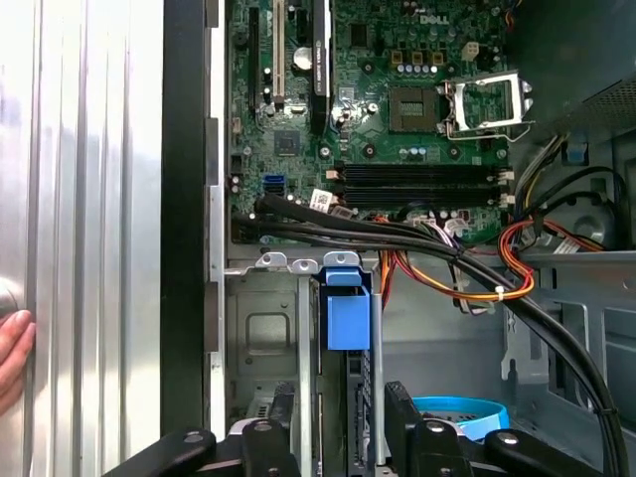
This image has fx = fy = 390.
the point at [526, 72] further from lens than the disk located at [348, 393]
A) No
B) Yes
B
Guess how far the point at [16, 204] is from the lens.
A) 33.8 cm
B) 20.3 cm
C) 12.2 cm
A
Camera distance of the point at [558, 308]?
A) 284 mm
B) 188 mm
A
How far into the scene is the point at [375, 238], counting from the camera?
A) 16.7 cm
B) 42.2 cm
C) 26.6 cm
C
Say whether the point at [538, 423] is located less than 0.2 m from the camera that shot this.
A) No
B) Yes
A
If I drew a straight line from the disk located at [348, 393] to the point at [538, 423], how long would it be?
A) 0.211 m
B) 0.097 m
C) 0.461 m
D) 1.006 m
A
